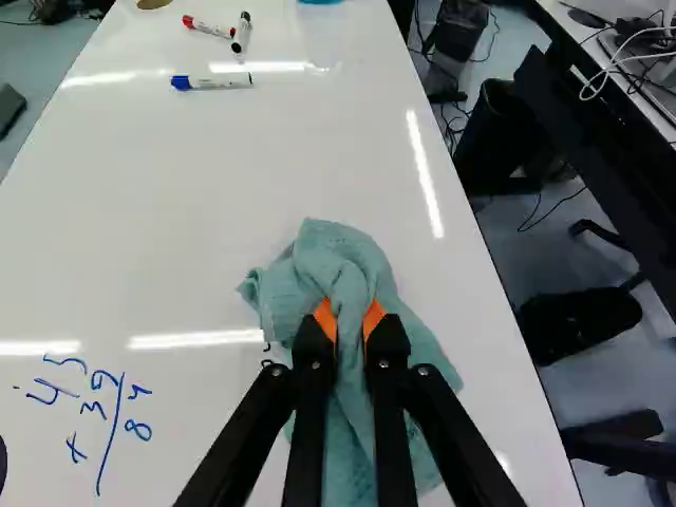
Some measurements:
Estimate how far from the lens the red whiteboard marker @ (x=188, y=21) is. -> Around 456 mm.
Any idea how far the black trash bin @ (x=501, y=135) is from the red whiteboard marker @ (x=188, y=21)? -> Around 1139 mm.
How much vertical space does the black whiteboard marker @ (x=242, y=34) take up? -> Around 17 mm.
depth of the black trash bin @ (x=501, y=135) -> Around 1070 mm.
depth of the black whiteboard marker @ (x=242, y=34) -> Around 442 mm.
